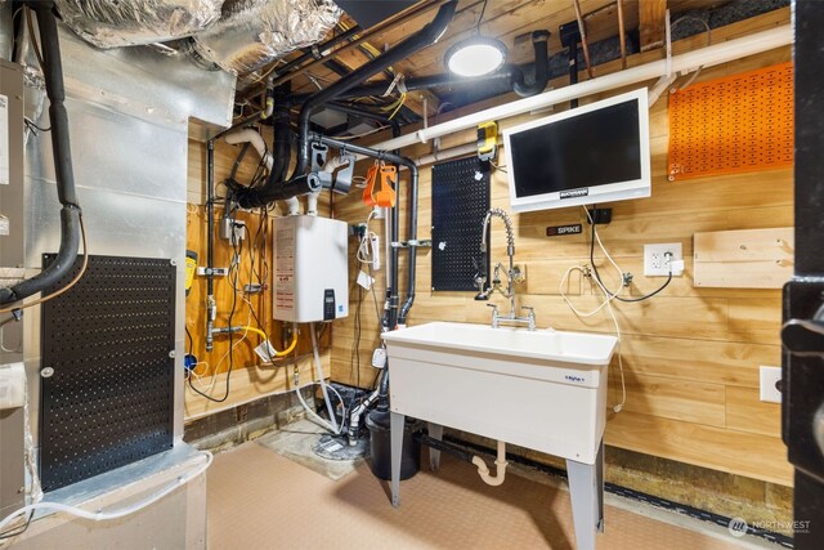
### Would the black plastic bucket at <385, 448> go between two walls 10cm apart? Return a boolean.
false

